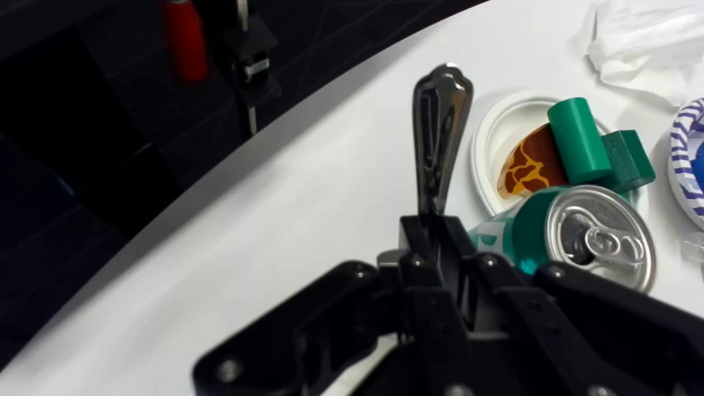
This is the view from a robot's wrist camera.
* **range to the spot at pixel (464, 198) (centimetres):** 31.4
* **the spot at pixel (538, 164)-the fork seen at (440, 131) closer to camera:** fork seen at (440, 131)
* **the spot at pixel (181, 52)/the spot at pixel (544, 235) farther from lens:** spot at pixel (181, 52)
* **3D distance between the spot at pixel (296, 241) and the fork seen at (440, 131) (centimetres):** 15.4
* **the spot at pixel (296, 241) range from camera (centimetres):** 27.9
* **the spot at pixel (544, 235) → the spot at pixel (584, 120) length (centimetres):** 18.2
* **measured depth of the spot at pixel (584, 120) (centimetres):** 31.2
